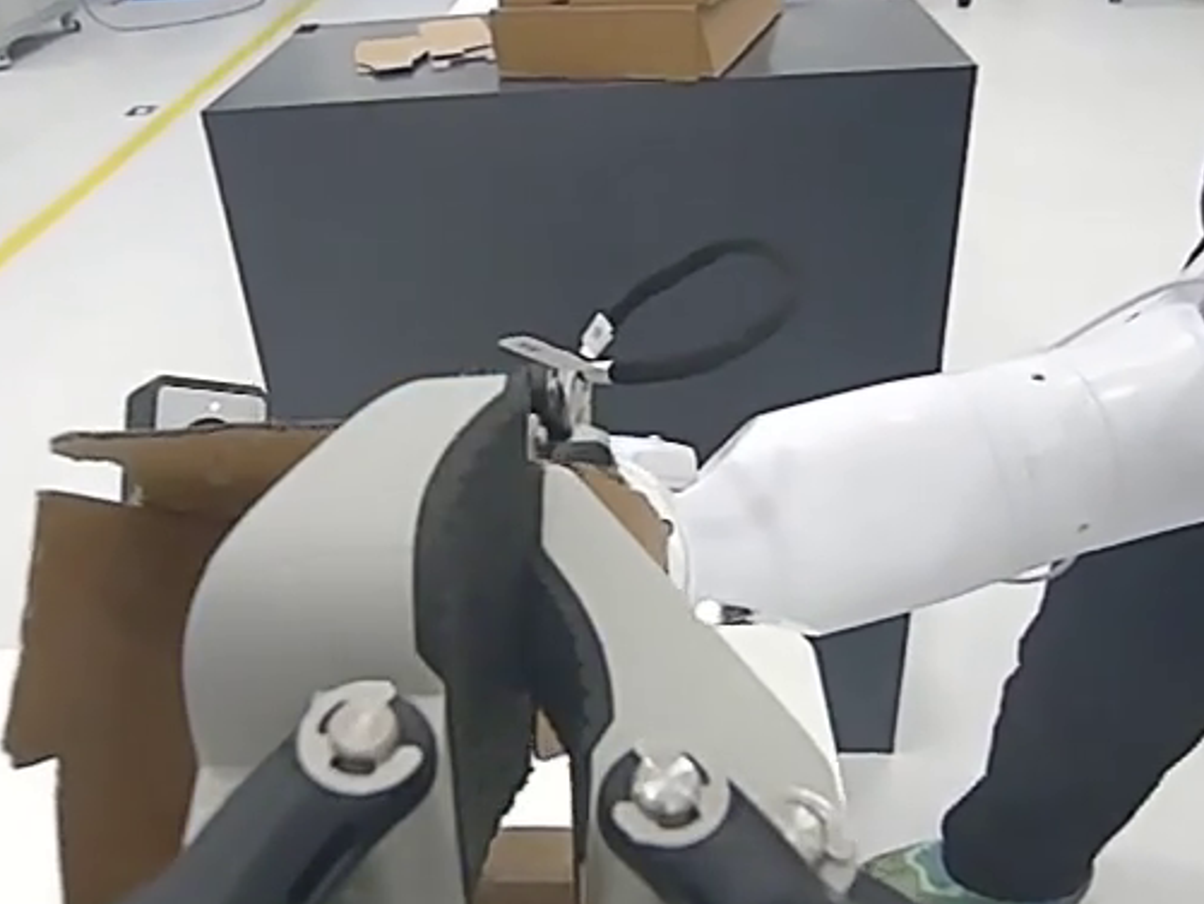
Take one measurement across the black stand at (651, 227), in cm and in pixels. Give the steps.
True size ≈ 71.1 cm
Edges: (235, 257), (959, 206)
Size in the image = √((959 - 235)² + (257 - 206)²) = 726 px
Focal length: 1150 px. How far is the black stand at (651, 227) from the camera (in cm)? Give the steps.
Distance = focal length · true size / size in the image = 1150 · 71.1 / 726 = 112.6 cm
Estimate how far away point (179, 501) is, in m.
0.167
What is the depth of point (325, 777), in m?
0.086
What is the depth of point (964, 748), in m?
1.516
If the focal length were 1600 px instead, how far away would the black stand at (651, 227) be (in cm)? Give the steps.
Distance = focal length · true size / size in the image = 1600 · 71.1 / 726 = 156.7 cm
